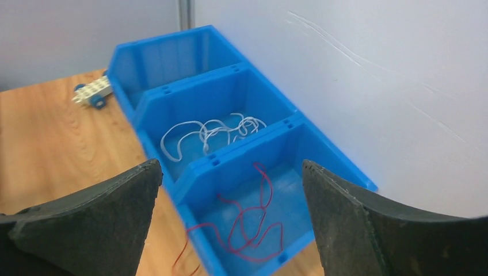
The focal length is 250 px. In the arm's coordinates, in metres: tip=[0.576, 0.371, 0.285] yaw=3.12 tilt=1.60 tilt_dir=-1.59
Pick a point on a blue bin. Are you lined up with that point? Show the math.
Blue bin: at (189, 173)
Going straight down, the gripper lands at: (210, 260)
Offset right in the image: about -0.038 m
Offset up in the image: about 0.092 m
Image right, in the arm's axes = (cos(yaw), sin(yaw)) = (cos(3.12), sin(3.12)) = (-1.000, 0.022)
Image up, in the arm's axes = (-sin(yaw), cos(yaw)) = (-0.022, -1.000)
Move = offset right * image right + offset up * image up = -0.038 * (-1.000, 0.022) + 0.092 * (-0.022, -1.000) = (0.036, -0.093) m
New position = tip + move = (0.576, 0.371) + (0.036, -0.093) = (0.612, 0.278) m
Distance to move = sqrt(0.036^2 + (-0.093)^2) = 0.100 m
Lined up (within 0.02 m)? 0.100 >= 0.02, so no
